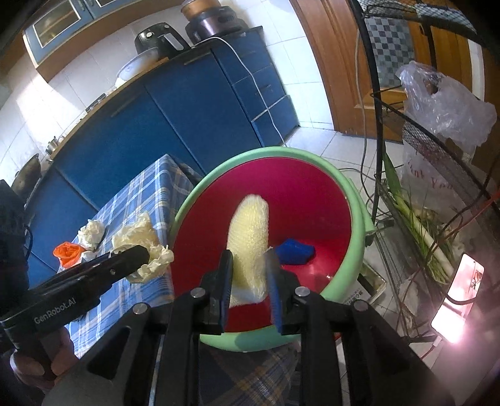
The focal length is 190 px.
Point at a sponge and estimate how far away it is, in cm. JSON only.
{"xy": [250, 240], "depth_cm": 12.8}
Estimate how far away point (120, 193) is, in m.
0.406
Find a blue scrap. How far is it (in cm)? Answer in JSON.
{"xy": [295, 251], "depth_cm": 38.2}
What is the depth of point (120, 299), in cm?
17.3
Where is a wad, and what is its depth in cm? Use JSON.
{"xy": [141, 240], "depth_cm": 14.8}
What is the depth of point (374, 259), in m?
0.500
